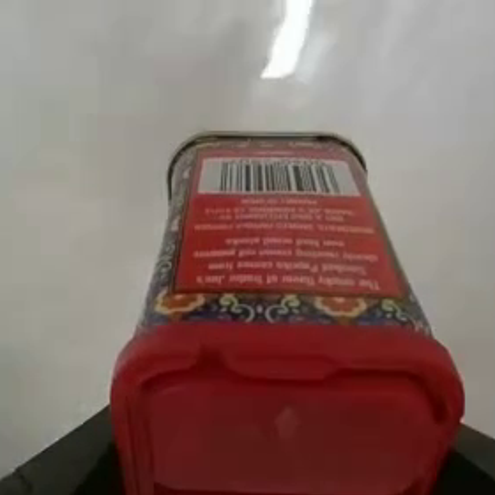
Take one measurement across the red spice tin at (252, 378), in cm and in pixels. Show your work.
True size ≈ 4.4 cm
Edge pixels: (116, 368), (463, 395)
Size in pixels = sqrt((463 - 116)^2 + (395 - 368)^2) = 348 px
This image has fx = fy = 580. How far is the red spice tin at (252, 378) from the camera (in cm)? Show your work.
Depth = focal length * true size / size in pixels = 580 * 4.4 / 348 = 7.3 cm
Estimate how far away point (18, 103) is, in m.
0.23
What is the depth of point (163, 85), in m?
0.23
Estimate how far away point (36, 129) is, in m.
0.23
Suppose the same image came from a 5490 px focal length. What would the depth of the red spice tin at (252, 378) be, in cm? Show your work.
Depth = focal length * true size / size in pixels = 5490 * 4.4 / 348 = 69.4 cm
